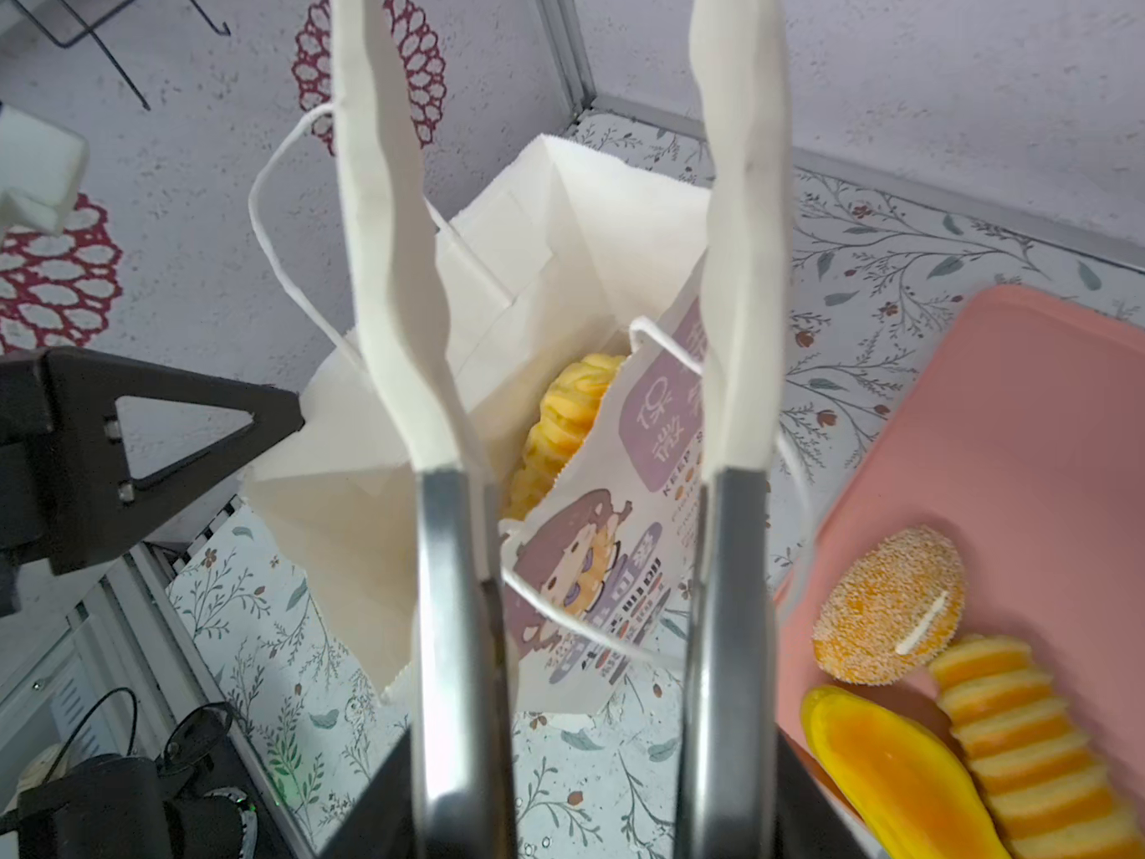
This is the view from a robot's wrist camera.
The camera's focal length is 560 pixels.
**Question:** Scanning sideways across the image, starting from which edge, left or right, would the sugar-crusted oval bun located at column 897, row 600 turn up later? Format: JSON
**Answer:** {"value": "left"}

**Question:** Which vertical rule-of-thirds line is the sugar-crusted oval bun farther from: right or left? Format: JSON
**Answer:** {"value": "left"}

